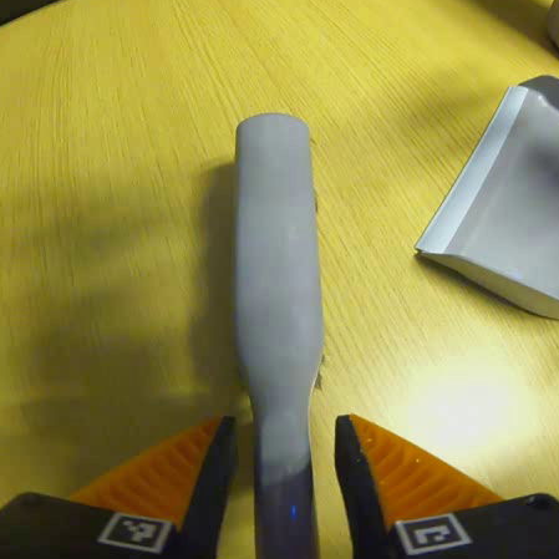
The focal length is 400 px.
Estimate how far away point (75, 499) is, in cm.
7.4
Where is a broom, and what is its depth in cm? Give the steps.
Position in the image: (277, 268)
Opposite edges: (245, 380), (317, 379)
Apparent size = √((317 − 245)² + (380 − 379)²) = 72 px
Actual size ≈ 2.6 cm
Distance from the camera = focal length × actual size ÷ apparent size = 400 × 2.6 ÷ 72 = 14.4 cm
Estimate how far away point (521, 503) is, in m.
0.06
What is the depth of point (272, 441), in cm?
12.3
